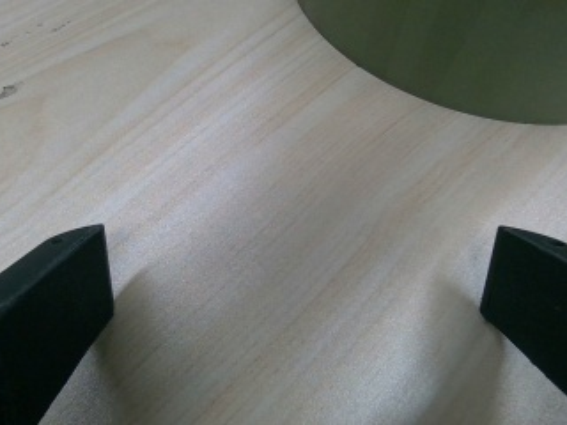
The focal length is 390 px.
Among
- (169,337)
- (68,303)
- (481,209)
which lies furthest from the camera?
(481,209)

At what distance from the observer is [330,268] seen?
10.5 centimetres

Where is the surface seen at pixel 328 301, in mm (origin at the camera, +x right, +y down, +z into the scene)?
(12, 23, 100)

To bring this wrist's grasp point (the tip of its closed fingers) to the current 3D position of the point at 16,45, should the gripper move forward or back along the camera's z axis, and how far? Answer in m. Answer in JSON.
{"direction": "forward", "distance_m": 0.022}

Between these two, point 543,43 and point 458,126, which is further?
point 458,126

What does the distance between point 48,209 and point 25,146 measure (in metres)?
0.026

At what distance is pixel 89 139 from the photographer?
0.119 meters

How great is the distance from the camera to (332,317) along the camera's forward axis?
0.099 metres

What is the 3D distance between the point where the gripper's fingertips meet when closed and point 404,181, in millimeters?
38

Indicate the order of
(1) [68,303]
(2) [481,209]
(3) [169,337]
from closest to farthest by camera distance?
(1) [68,303]
(3) [169,337]
(2) [481,209]

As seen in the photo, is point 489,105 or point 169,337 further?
point 489,105

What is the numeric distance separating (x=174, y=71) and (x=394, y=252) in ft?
0.313

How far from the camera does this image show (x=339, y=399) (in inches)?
3.56

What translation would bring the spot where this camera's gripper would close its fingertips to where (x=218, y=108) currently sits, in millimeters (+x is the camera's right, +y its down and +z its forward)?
(-25, -42, 13)

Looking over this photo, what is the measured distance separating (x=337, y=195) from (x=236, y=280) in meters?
0.039

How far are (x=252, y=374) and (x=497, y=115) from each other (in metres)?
0.110

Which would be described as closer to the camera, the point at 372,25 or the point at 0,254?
the point at 0,254

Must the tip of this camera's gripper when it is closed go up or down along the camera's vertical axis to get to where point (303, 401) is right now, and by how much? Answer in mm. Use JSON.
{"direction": "down", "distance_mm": 37}

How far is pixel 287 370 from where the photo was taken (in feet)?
0.304

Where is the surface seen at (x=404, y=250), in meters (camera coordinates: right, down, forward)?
(0.033, 0.011, 0.108)

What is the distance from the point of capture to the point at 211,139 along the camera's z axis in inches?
4.77

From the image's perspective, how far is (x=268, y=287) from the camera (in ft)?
0.332

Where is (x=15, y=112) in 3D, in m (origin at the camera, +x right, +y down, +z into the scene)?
(-0.089, -0.033, 0.122)

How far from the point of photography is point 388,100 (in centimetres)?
13.2

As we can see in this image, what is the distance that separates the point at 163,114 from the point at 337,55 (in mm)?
66

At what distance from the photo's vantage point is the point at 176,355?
0.303ft
